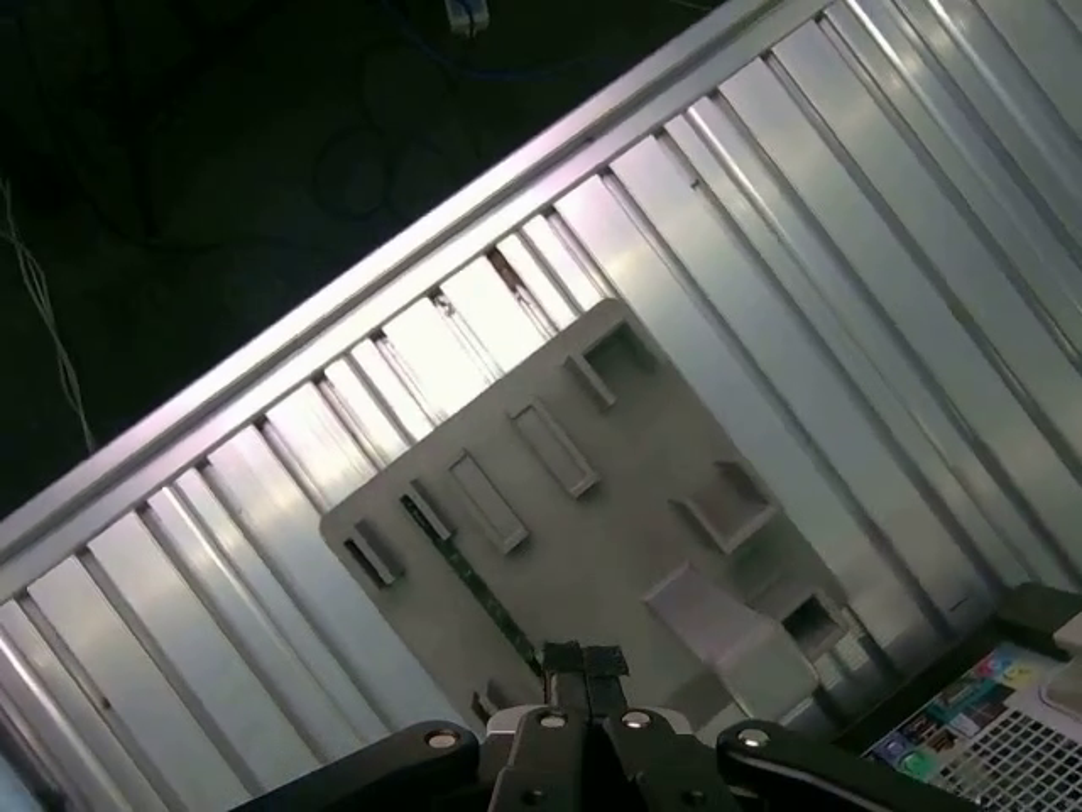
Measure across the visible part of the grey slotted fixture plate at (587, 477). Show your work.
Real span ~ 21.4 cm
Opposite edges: (464, 407), (704, 718)
Span in pixels = sqrt((704 - 464)**2 + (718 - 407)**2) = 393 px
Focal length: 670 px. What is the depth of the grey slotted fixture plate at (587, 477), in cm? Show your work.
Depth = focal length * real span / span in pixels = 670 * 21.4 / 393 = 36.5 cm
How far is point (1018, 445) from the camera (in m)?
0.381
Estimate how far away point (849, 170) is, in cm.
38.7
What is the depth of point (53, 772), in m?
0.357
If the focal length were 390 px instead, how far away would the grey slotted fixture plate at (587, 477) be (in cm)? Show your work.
Depth = focal length * real span / span in pixels = 390 * 21.4 / 393 = 21.2 cm
